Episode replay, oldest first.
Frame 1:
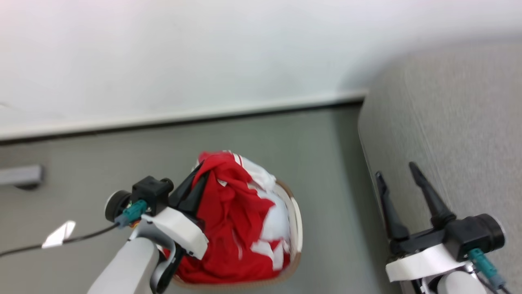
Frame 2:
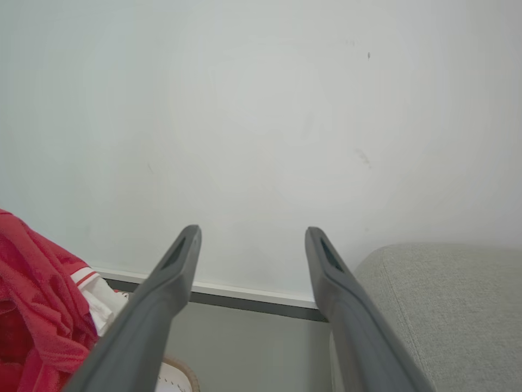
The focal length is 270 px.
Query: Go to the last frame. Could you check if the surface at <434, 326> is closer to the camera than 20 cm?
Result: nope
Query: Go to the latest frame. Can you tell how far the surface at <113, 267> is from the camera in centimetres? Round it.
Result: 71 cm
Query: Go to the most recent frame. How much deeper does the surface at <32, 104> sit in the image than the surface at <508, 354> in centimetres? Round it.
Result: 34 cm
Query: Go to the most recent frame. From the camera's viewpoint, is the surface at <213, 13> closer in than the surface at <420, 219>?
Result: yep
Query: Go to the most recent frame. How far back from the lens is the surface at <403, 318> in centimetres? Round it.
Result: 29 cm
